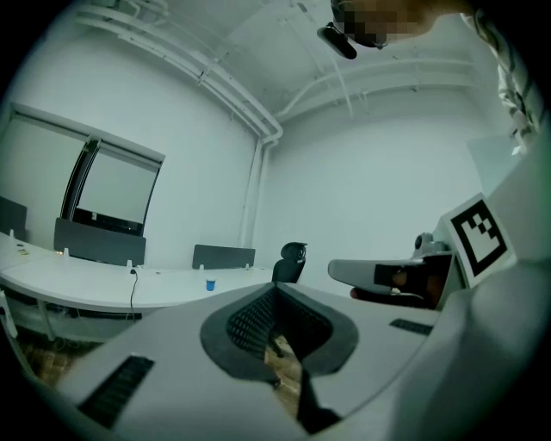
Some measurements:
Input: Tell me how far into the scene the spot at (286, 279) sits, measured from the camera. A rough figure will do.
Output: 1.2 m
Input: Tell me how far into the scene the spot at (263, 226) sits, measured from the camera. A rough figure will do.
Output: 1.9 m
Input: Tell me how far into the scene the spot at (187, 216) sits, measured from the camera. A rough figure will do.
Output: 1.2 m
Input: Tell me how far into the scene the spot at (321, 213) sits, measured from the camera. A rough figure will do.
Output: 1.5 m
